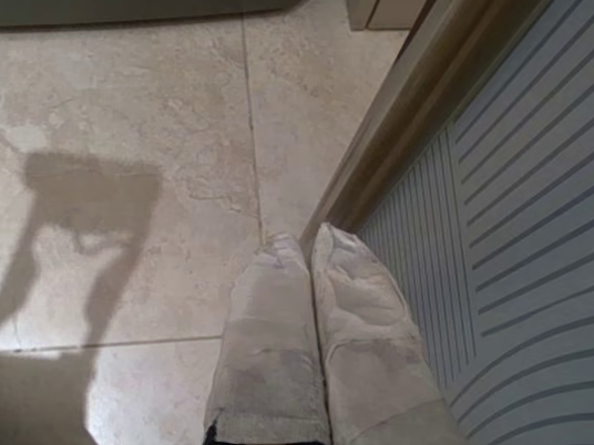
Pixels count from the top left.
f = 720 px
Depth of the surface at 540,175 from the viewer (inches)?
approx. 11.3 inches
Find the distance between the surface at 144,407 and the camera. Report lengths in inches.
approx. 28.4 inches
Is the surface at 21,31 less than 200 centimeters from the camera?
yes
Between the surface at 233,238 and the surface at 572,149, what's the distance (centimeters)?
approx. 55.2 centimeters
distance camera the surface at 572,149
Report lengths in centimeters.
approx. 26.6 centimeters
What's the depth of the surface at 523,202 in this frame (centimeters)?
approx. 29.9 centimeters
